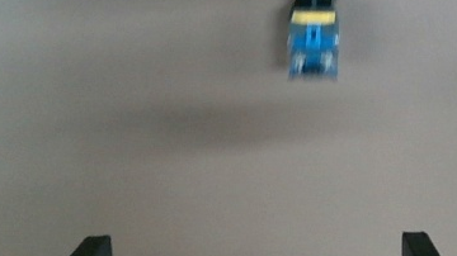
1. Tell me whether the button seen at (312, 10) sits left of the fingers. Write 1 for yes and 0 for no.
0
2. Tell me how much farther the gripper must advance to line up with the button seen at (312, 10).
13.2 centimeters
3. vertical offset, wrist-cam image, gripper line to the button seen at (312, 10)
Up 7.6 centimeters
